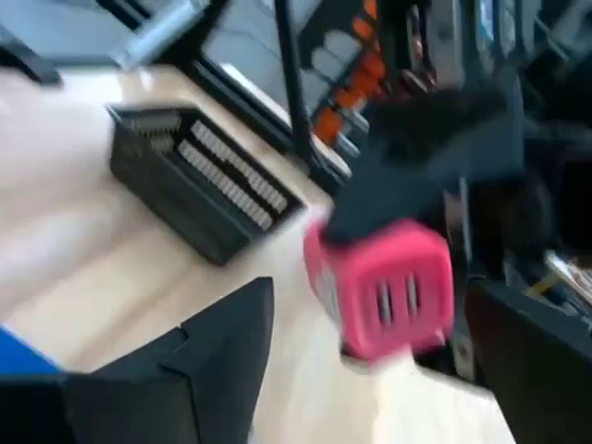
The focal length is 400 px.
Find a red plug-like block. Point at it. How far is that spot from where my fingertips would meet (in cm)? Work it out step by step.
Where the fingertips would meet: at (369, 292), depth ≈ 10.9 cm
Red plug-like block: at (379, 279), depth ≈ 9.9 cm
Forward = object depth - fingertip depth = 9.9 - 10.9 = -1.0 cm
Right of the fingertips ≈ 0.2 cm
Down from the fingertips ≈ -0.5 cm
Distance = √(forward² + right² + down²) = √((-1.0)² + 0.2² + (-0.5)²) = 1.1 cm
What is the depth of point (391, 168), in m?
0.122
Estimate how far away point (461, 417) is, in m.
0.398
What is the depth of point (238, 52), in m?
3.351
